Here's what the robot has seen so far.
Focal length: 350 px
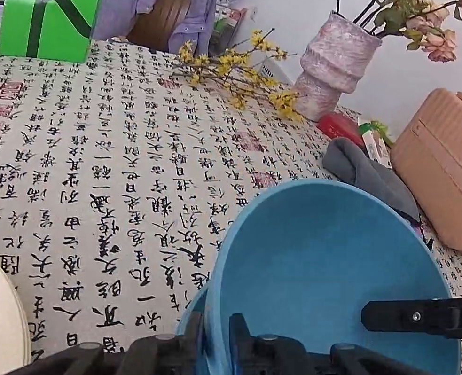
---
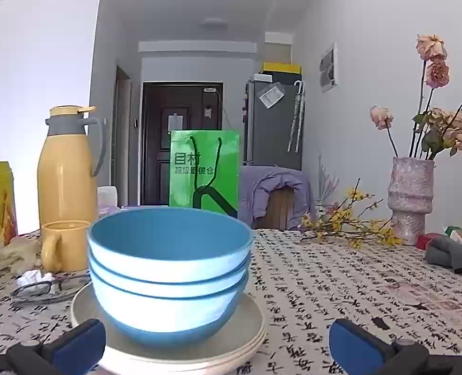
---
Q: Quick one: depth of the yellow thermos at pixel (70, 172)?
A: It's roughly 68.3 cm from the lens.
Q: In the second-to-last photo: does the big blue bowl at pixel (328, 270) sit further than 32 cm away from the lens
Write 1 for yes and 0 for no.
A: 0
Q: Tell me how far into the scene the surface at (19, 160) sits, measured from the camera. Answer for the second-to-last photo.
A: The camera is 34.6 cm from the surface at (19, 160).
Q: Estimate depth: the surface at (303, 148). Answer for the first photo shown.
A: I'd estimate 63.5 cm.
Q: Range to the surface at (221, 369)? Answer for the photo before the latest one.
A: That's 10.1 cm.
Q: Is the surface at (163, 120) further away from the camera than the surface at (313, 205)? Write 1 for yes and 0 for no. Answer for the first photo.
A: 1
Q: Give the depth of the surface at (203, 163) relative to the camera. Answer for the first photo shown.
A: Close to 47.2 cm.
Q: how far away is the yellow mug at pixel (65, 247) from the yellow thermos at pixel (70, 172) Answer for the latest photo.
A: Estimated: 19.8 cm.
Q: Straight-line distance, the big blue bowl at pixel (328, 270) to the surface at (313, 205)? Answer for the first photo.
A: That's roughly 4.6 cm.
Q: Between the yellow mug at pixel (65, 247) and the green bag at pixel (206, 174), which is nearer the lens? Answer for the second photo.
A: It looks like the yellow mug is nearer.
